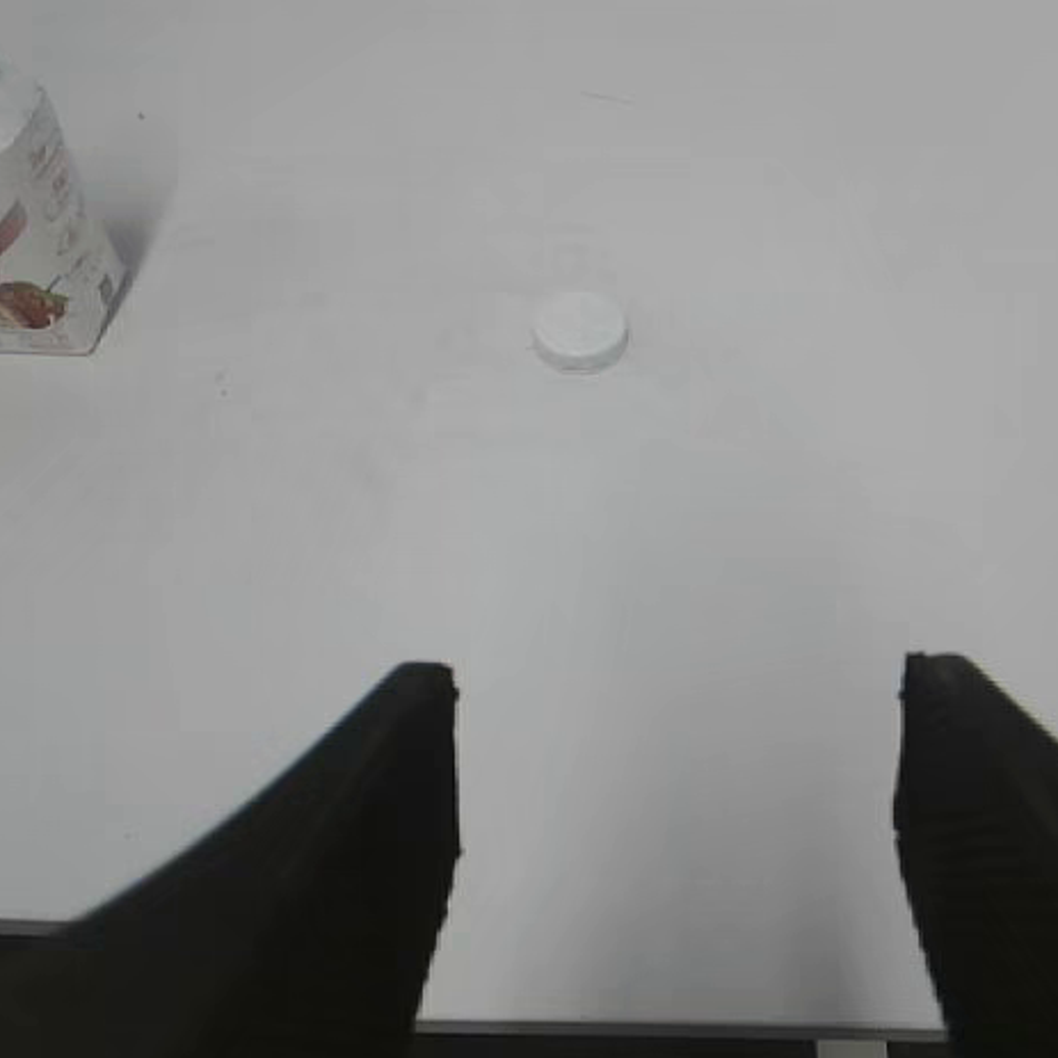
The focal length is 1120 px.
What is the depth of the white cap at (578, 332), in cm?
47.5
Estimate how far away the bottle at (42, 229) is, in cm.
44.7
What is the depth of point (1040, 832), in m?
0.084
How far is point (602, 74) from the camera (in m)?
0.604
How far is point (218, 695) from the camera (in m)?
0.369
